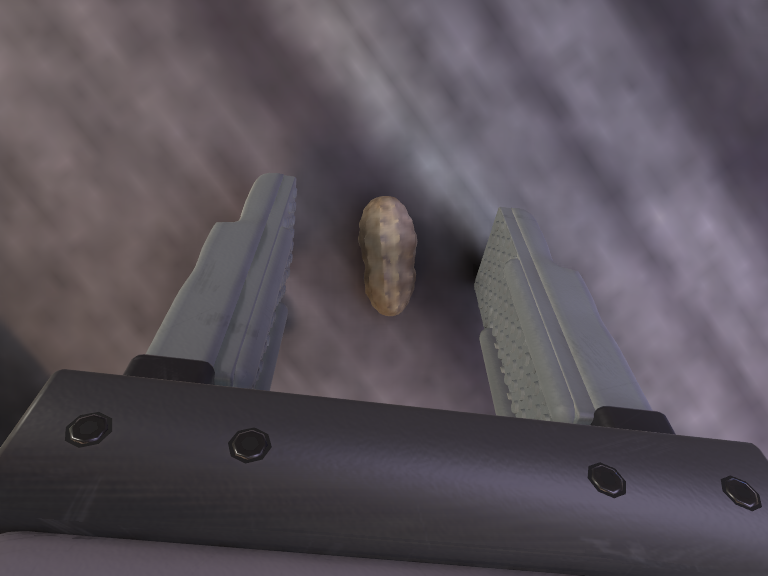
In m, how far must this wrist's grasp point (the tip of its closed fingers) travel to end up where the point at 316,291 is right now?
0.03

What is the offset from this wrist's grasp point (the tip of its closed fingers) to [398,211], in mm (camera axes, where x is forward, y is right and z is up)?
(-5, 2, 6)

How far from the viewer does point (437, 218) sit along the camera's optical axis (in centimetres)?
16.4

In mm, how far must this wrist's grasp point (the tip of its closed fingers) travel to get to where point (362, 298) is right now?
24

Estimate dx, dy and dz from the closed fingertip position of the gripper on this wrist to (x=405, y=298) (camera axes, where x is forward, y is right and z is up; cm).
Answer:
(0.0, 0.4, -1.9)

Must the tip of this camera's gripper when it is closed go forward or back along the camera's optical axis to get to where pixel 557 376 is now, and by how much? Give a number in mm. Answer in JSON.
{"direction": "back", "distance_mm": 59}

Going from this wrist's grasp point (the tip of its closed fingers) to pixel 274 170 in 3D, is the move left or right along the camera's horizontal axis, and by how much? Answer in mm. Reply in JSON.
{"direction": "left", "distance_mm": 35}

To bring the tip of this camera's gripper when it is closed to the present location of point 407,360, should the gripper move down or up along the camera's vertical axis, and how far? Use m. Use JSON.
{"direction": "down", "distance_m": 0.039}

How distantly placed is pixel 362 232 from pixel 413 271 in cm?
1.9

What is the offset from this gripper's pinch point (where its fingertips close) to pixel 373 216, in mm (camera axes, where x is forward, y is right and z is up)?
(-4, -5, 5)

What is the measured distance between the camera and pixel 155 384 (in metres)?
0.07

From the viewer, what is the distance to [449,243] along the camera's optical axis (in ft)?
0.54

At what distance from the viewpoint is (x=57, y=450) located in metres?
0.06

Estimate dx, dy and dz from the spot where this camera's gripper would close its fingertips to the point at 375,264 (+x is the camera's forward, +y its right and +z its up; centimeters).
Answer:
(-0.3, -0.5, -0.9)

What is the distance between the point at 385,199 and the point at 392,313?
3.3 centimetres

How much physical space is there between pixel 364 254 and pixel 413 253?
14 millimetres

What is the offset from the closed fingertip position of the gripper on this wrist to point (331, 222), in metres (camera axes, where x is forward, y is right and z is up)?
(0.009, -0.018, 0.004)

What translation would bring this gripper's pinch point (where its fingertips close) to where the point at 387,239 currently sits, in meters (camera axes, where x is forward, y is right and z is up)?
(-0.006, -0.001, -0.002)

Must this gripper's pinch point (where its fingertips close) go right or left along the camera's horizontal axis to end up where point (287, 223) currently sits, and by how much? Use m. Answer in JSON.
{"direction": "left", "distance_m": 0.025}

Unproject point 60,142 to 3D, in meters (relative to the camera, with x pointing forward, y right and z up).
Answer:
(0.153, -0.094, 0.042)
